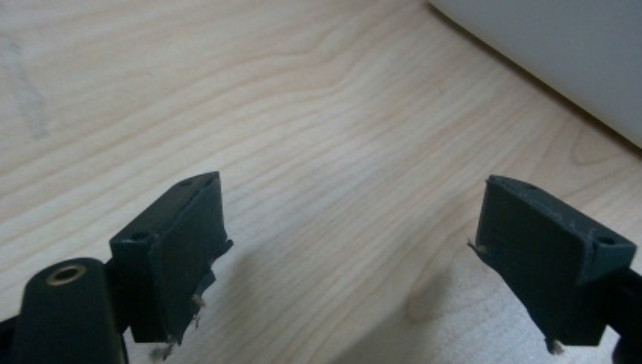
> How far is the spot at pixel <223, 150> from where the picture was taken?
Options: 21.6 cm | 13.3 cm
13.3 cm
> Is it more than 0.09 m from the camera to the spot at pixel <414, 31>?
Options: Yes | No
Yes
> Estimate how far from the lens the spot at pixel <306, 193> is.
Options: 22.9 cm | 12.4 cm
12.4 cm
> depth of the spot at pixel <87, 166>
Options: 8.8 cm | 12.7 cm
12.7 cm
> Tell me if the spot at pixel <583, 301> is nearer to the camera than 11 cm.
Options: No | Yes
Yes
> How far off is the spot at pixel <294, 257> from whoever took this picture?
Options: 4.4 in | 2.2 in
4.4 in
